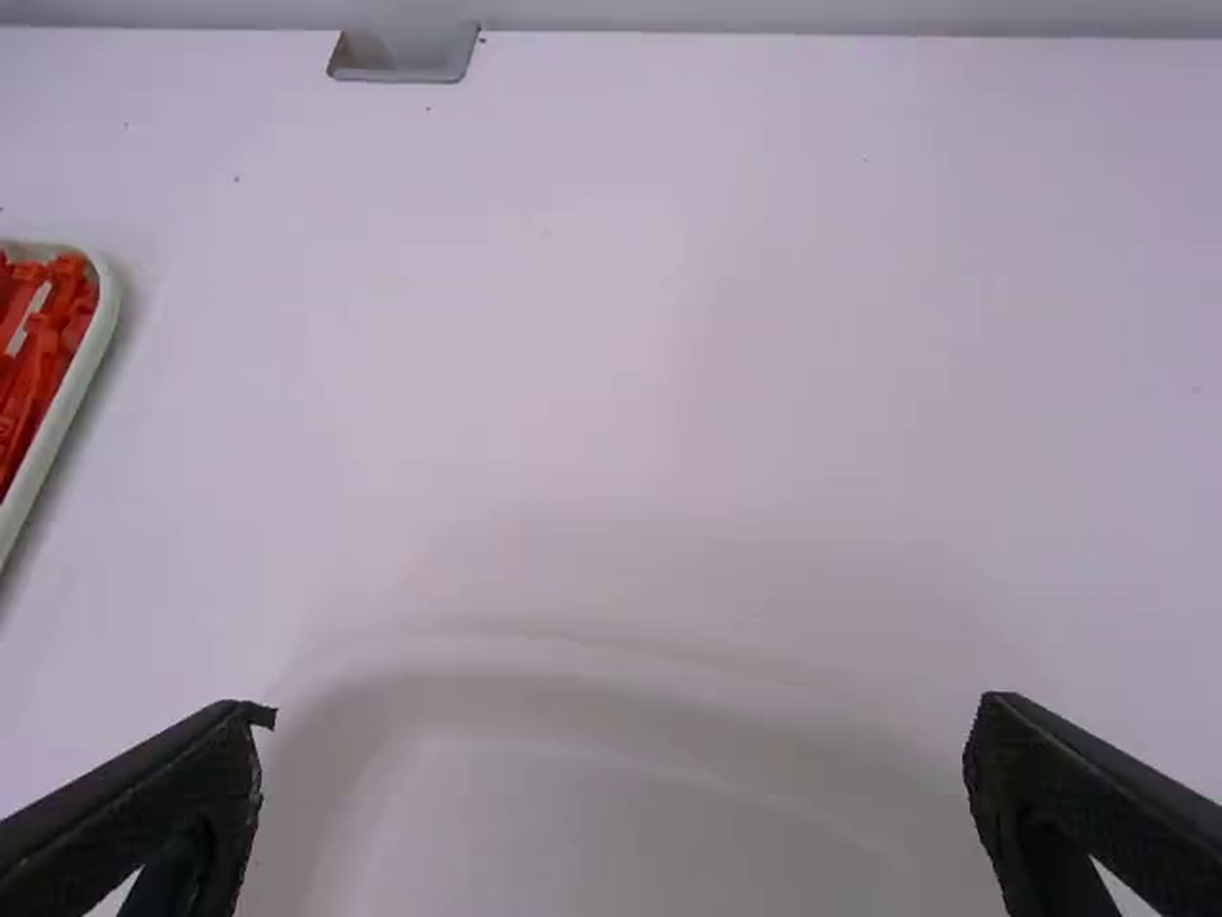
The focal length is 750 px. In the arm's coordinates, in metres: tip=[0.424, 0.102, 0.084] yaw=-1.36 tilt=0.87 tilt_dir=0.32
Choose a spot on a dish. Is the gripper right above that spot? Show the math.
Dish: at (611, 803)
Spot straight below the gripper: (674, 766)
Error right in the picture ≈ -0.017 m
Error up in the picture ≈ -0.009 m
Picture right, in the arm's axes = (cos(yaw), sin(yaw)) = (cos(-1.36), sin(-1.36)) = (0.209, -0.978)
Picture up, in the arm's axes = (-sin(yaw), cos(yaw)) = (0.978, 0.209)
Move = error right · picture right + error up · picture up = -0.017 · (0.209, -0.978) + (-0.009) · (0.978, 0.209) = (-0.012, 0.015) m
Goal = tip + move = (0.424, 0.102) + (-0.012, 0.015) = (0.412, 0.117) m
Length of the move = √((-0.012)² + 0.015²) = 0.019 m
Lined up (within 0.02 m)? 0.019 < 0.02, so yes
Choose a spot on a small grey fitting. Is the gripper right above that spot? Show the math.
Small grey fitting: at (401, 52)
Spot straight below the gripper: (674, 766)
Error right in the picture ≈ -0.114 m
Error up in the picture ≈ 0.304 m
Picture right, in the arm's axes = (cos(yaw), sin(yaw)) = (cos(-1.36), sin(-1.36)) = (0.209, -0.978)
Picture up, in the arm's axes = (-sin(yaw), cos(yaw)) = (0.978, 0.209)
Move = error right · picture right + error up · picture up = -0.114 · (0.209, -0.978) + 0.304 · (0.978, 0.209) = (0.273, 0.175) m
Goal = tip + move = (0.424, 0.102) + (0.273, 0.175) = (0.697, 0.277) m
Length of the move = √(0.273² + 0.175²) = 0.324 m
Lined up (within 0.02 m)? 0.324 ≥ 0.02, so no
